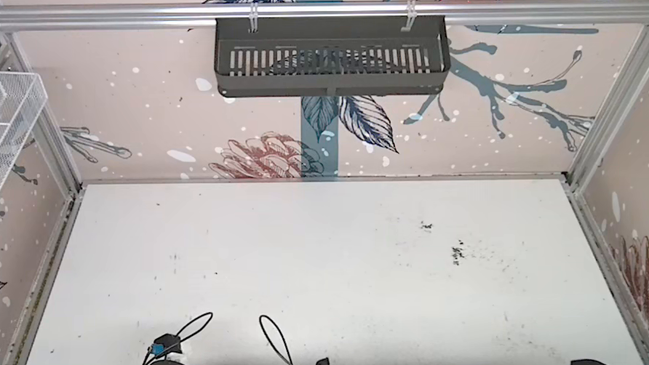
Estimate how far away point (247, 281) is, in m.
1.077
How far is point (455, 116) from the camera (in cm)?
117.5
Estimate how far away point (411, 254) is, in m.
1.105
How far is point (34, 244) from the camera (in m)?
1.160
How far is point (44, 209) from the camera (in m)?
1.211
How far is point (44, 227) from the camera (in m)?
1.210
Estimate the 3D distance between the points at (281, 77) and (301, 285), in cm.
43.0
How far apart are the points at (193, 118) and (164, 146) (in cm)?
11.0
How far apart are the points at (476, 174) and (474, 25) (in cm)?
40.0
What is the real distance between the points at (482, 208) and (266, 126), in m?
0.525
